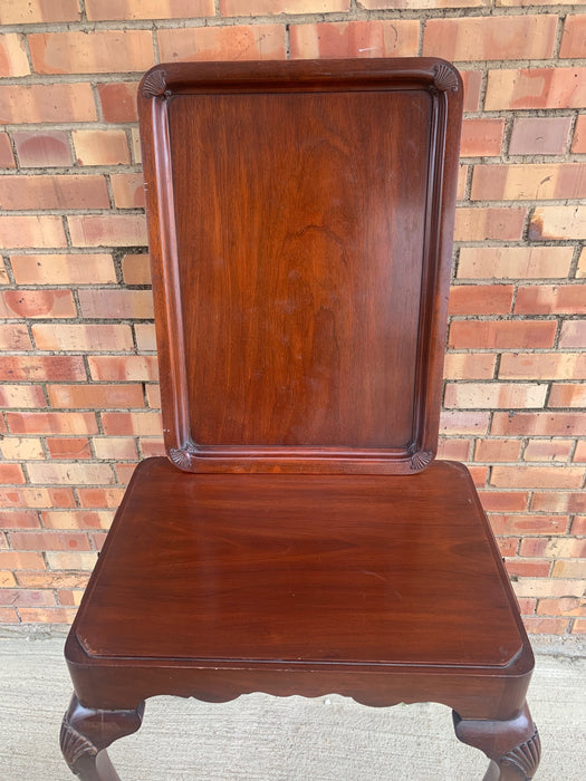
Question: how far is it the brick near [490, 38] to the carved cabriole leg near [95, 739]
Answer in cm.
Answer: 115.5 centimetres

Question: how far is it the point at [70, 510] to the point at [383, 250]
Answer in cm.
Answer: 85.3 centimetres

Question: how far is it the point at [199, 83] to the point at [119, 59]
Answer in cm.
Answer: 16.7 centimetres

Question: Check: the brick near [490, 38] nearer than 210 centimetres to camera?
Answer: yes

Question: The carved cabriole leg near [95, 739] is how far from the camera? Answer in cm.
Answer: 118.0 centimetres

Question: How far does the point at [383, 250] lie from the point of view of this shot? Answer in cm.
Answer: 131.7 centimetres

